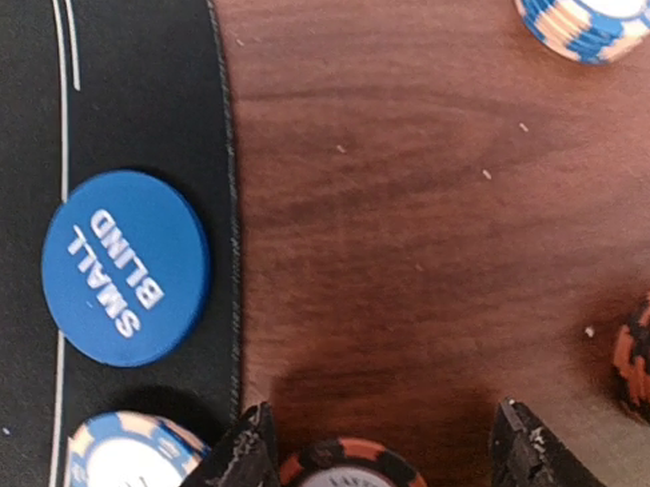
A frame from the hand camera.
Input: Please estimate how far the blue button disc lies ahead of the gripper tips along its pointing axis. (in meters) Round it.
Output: 0.02 m.
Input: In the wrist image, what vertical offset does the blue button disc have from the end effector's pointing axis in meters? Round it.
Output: 0.03 m up.
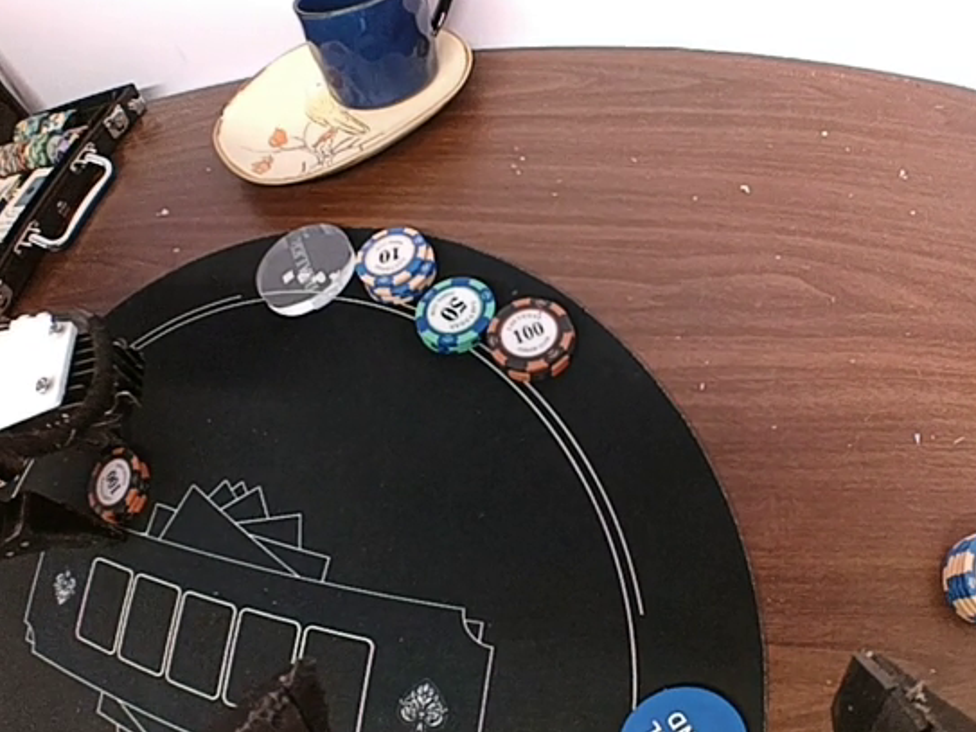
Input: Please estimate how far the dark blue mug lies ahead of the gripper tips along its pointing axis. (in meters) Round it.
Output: 0.32 m.
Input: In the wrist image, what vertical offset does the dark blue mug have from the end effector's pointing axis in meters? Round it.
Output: 0.16 m up.
